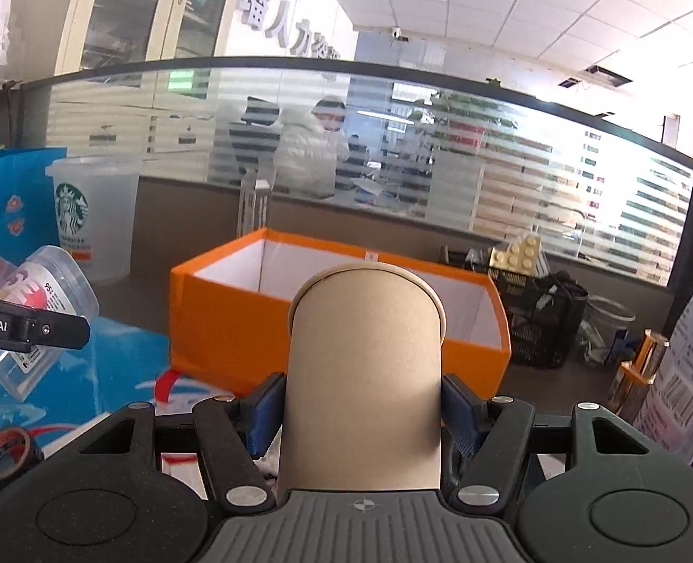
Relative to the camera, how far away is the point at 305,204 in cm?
58.1

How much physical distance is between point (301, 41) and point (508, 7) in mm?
1931

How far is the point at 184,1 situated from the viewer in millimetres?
1001

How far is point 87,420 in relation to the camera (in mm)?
256

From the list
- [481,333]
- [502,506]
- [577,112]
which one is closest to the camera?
[502,506]

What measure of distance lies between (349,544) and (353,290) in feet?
0.309

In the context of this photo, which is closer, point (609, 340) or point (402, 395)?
point (402, 395)

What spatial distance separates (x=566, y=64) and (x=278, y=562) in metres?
5.316

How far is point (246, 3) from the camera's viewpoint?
191.7 centimetres

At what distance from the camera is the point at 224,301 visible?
12.01 inches

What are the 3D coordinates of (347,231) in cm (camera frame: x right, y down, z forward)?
(0.1, -7.4, 57.7)

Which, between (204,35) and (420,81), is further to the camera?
(204,35)

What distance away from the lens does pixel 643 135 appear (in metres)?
0.432

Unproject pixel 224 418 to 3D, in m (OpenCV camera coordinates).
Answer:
(-0.029, 0.032, 0.085)

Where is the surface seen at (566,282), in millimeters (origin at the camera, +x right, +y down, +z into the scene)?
(305, 0, 488)

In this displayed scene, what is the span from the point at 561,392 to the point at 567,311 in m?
0.100

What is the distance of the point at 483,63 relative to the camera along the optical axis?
4253 millimetres

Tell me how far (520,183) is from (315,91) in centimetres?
32.5

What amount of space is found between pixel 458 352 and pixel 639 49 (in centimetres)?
417.4

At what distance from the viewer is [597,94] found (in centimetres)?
399.9

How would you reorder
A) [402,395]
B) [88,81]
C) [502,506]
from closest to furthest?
[502,506]
[402,395]
[88,81]

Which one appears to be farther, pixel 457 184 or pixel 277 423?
pixel 457 184

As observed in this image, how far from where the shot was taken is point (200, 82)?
0.565 meters
